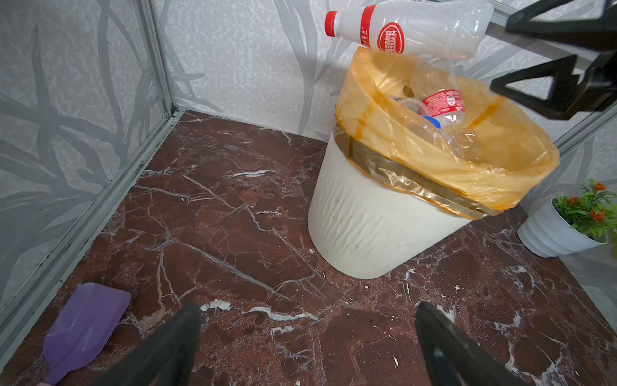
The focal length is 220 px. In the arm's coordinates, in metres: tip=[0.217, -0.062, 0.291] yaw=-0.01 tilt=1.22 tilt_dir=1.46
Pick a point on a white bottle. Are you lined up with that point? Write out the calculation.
White bottle: pixel (403, 27)
Spot straight below the gripper: (254, 372)
Error right in the picture ≈ 0.092 m
Error up in the picture ≈ 0.256 m
Picture right, in the arm's axes = (cos(yaw), sin(yaw)) = (cos(-0.01), sin(-0.01)) = (1.000, -0.010)
Picture up, in the arm's axes = (-sin(yaw), cos(yaw)) = (0.010, 1.000)
Move = error right × picture right + error up × picture up = 0.092 × (1.000, -0.010) + 0.256 × (0.010, 1.000) = (0.095, 0.255) m
New position = tip + move = (0.217, -0.062) + (0.095, 0.255) = (0.312, 0.193) m
Distance to move = √(0.095² + 0.255²) = 0.272 m
Lined up (within 0.02 m)? 0.272 ≥ 0.02, so no
